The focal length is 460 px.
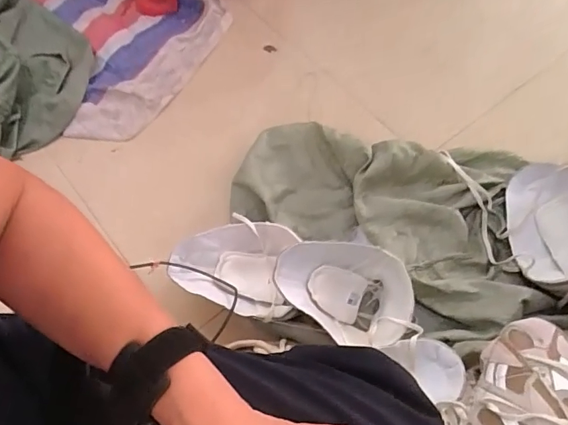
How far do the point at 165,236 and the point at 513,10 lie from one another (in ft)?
3.63

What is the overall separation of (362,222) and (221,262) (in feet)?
0.83

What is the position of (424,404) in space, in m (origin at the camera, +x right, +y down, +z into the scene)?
(0.101, 0.142, 0.336)

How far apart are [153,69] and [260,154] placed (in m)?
0.30

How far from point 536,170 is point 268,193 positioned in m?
0.47

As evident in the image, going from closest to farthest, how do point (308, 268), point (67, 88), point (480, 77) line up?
point (308, 268) < point (67, 88) < point (480, 77)

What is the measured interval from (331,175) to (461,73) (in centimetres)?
70.7

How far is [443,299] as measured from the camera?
737 mm

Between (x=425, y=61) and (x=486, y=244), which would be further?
(x=425, y=61)

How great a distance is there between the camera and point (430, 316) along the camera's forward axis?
0.76 m

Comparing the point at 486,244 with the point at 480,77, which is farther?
the point at 480,77

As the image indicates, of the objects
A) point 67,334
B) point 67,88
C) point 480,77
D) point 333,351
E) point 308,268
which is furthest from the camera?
point 480,77

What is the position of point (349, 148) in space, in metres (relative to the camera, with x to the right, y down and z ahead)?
(0.113, -0.111, 0.833)

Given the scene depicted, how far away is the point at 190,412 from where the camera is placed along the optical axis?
0.783ft

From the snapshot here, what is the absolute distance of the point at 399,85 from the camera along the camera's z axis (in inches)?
54.14

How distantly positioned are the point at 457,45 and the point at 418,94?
0.16 metres

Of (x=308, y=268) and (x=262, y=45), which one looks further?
(x=262, y=45)

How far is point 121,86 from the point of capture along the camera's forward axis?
3.018ft

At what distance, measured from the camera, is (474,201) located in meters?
0.83

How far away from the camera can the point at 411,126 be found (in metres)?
1.45

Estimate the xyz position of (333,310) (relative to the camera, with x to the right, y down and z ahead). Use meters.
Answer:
(0.076, 0.159, 0.730)

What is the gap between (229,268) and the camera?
750mm

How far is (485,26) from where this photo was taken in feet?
4.32
